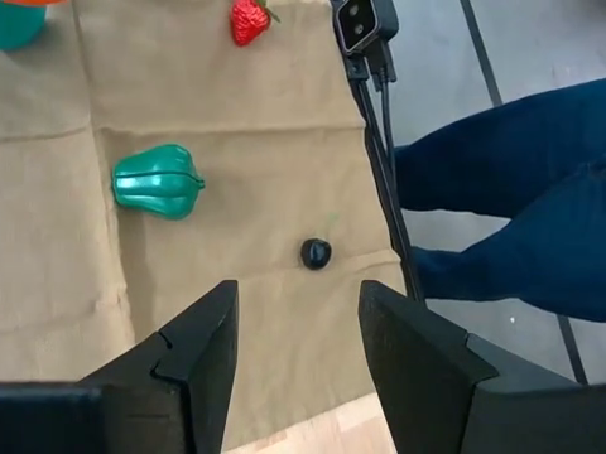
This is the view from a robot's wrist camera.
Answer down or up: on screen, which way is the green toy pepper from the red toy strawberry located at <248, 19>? down
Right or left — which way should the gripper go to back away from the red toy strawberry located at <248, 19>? right
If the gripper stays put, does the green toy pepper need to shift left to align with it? No.
